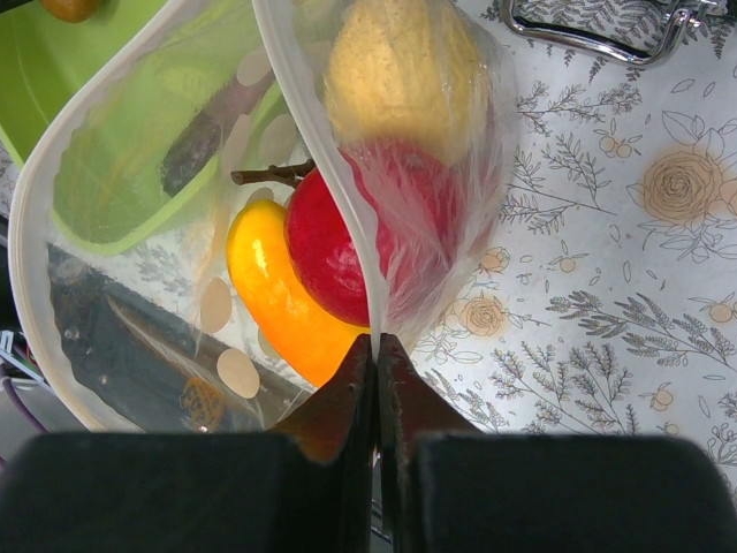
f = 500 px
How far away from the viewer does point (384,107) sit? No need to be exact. 0.18 m
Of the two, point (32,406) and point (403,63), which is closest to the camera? point (403,63)
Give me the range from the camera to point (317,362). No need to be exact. 0.25 m
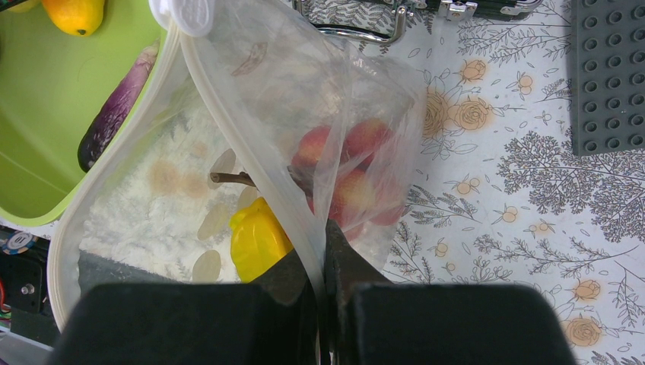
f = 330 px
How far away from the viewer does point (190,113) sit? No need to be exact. 0.36 m
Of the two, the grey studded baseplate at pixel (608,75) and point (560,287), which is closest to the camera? the grey studded baseplate at pixel (608,75)
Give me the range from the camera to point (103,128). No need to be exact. 0.34 m
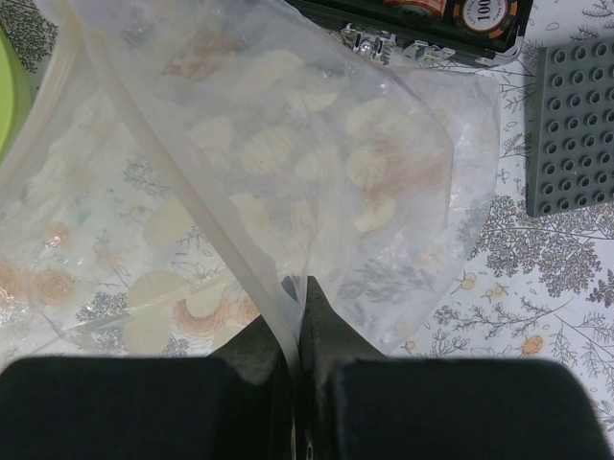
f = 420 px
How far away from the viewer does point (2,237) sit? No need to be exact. 0.28 m
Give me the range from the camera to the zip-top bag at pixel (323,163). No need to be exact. 0.30 m
